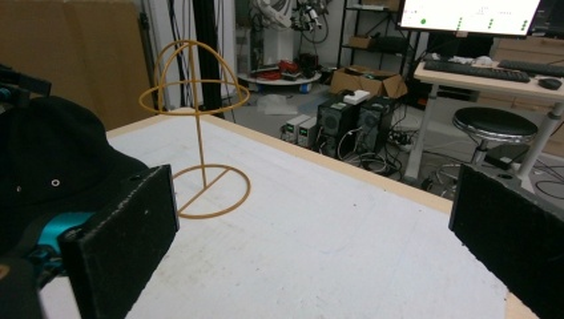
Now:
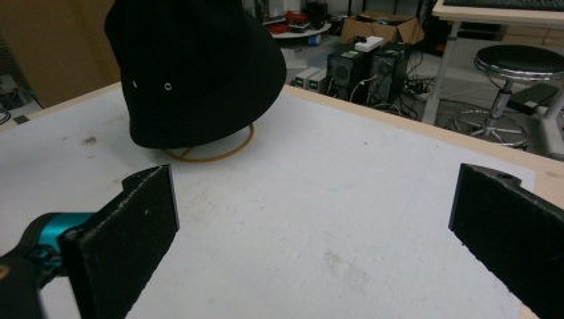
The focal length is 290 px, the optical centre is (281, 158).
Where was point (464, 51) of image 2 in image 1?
[444, 109]
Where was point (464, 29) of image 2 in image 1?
[443, 90]
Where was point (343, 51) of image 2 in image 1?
[333, 102]
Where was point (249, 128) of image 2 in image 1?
[246, 184]
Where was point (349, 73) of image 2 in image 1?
[337, 123]
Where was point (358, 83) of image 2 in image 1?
[346, 132]
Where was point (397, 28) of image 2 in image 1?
[382, 83]
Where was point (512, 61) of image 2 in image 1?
[486, 123]
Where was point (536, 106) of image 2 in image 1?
[511, 162]
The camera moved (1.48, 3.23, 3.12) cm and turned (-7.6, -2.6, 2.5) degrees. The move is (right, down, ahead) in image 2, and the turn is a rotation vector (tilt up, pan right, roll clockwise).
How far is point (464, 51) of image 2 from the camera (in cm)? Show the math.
In image 1: (444, 109)
Lens distortion: small
With the camera's turn undone = (444, 109) rotated by (7.6, 2.6, -2.5) degrees = (465, 58)
Disparity in y = 58 - 51 = 7 px, too small to triangulate
Depth: about 232.0 cm
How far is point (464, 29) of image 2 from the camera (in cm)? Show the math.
In image 1: (443, 90)
Lens distortion: small
With the camera's turn undone = (443, 90) rotated by (7.6, 2.6, -2.5) degrees = (464, 37)
Disparity in y = 37 - 29 = 8 px, too small to triangulate
Depth: about 222.0 cm
